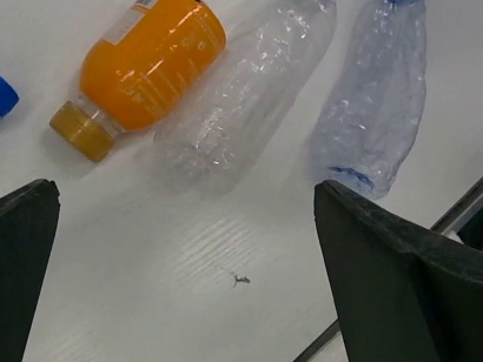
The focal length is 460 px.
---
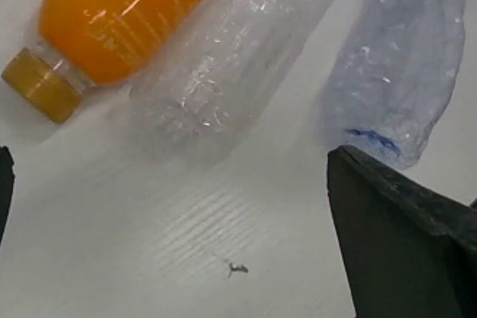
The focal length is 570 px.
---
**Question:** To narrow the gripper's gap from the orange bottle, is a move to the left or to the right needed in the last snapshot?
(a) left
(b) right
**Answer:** a

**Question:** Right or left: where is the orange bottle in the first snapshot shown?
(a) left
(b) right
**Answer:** a

